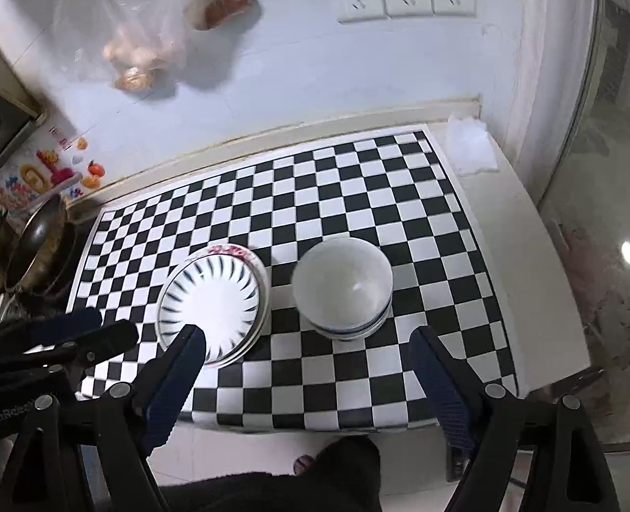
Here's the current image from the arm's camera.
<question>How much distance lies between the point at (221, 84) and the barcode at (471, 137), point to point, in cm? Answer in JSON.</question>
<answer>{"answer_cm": null}</answer>
